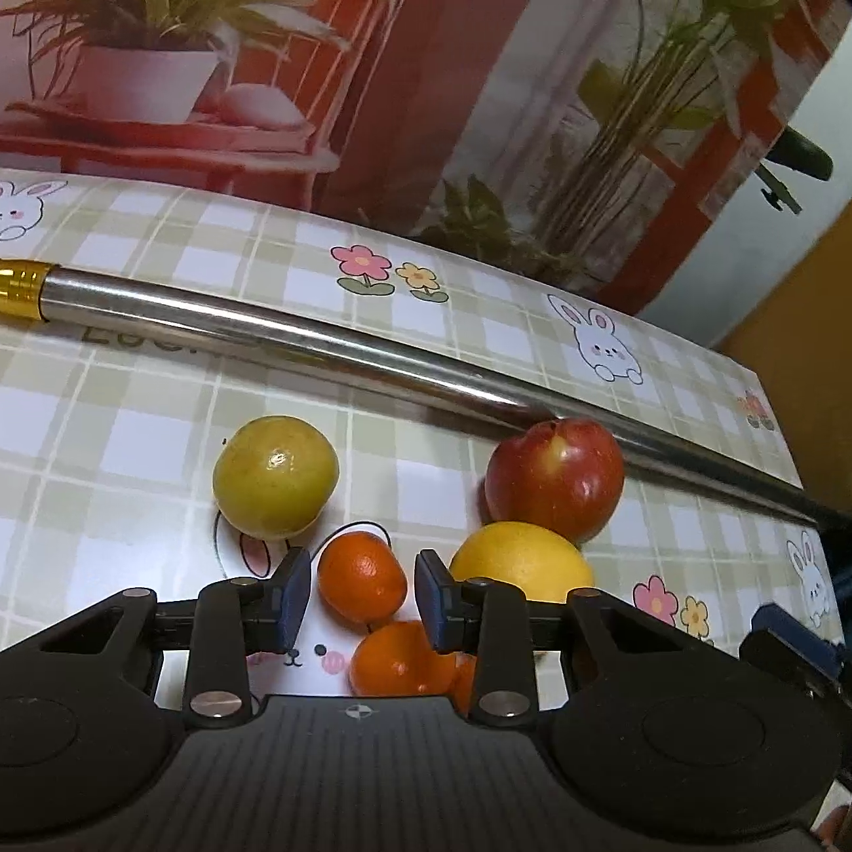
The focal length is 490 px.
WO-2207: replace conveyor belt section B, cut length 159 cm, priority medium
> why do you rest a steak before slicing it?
Resting lets the juices settle so less runs out when you cut it.
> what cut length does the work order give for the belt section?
159 cm
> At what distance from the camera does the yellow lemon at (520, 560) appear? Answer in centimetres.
16.0 cm
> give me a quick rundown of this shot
A black two-fingered gripper is reaching toward several red, orange, yellow and greenish fruits on a checked cloth with cartoon bunnies, with a long pole lying behind them.
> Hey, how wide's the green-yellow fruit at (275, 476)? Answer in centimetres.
4.0 cm
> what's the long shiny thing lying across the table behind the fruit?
It's a silver metal-looking pole or tube with a gold-coloured section at one end.
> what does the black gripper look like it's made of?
It looks like mostly black plastic.
